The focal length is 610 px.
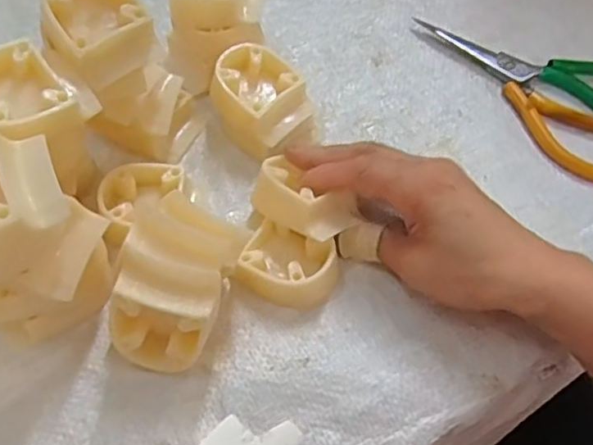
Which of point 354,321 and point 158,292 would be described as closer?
point 158,292

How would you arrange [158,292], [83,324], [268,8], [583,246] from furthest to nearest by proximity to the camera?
[268,8] → [583,246] → [83,324] → [158,292]

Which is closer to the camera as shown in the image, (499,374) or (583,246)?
(499,374)

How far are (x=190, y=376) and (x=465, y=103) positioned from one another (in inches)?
10.16

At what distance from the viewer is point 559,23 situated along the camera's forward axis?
1.523 feet

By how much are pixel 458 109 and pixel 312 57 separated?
0.11m

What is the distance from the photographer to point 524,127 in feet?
1.35

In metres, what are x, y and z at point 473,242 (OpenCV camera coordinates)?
(0.084, 0.010, 0.294)

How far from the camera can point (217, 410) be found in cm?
29.8

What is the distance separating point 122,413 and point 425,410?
148mm

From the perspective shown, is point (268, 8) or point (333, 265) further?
point (268, 8)

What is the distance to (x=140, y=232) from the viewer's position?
0.28 meters

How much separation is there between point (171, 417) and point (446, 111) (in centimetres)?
26.4

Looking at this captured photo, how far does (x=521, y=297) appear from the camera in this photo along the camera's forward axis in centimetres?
29.3

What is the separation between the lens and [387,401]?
11.93 inches

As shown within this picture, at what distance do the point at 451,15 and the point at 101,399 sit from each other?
1.231ft

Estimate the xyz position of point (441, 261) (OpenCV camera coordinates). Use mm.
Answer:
(71, 19, 300)

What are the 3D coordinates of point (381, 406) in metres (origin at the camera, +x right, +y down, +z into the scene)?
(0.042, 0.091, 0.302)

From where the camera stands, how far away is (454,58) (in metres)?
0.44

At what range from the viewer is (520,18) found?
47.3cm

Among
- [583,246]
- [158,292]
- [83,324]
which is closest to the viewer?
[158,292]

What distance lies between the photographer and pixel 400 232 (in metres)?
0.32

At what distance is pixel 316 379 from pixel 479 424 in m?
0.09
